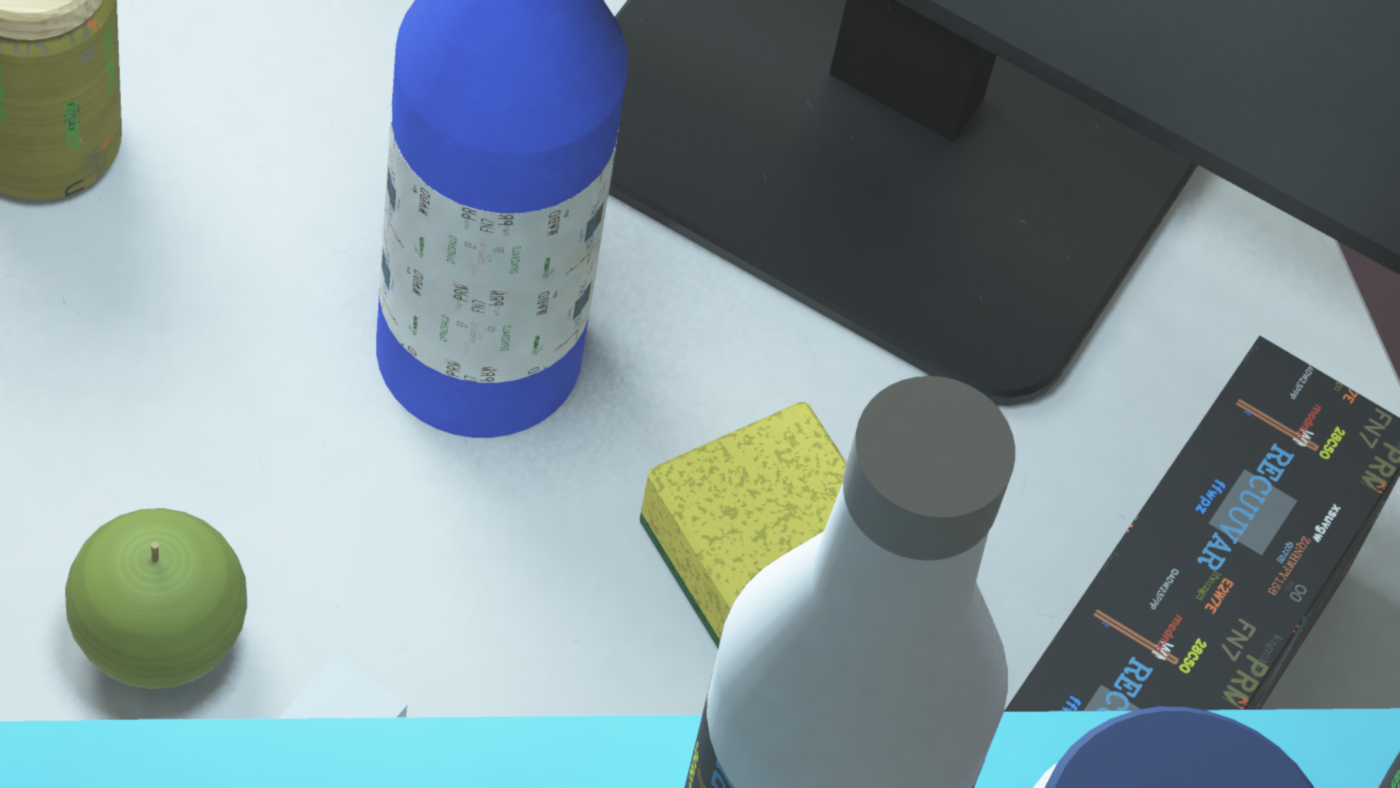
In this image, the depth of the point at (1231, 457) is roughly 4 ft.
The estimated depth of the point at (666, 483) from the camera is 4 ft.
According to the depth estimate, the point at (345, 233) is 5 ft from the camera.
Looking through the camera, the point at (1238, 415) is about 4 ft away.
